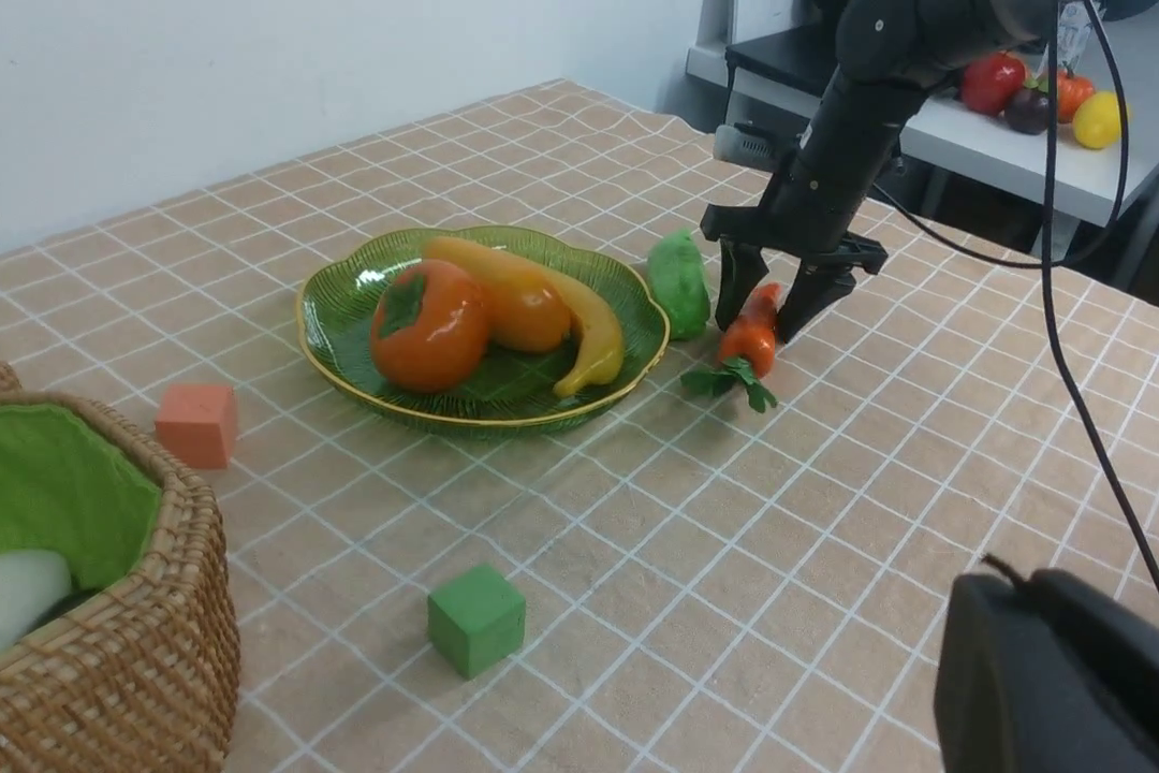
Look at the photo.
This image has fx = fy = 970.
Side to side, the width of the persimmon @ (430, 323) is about 76 millimeters.
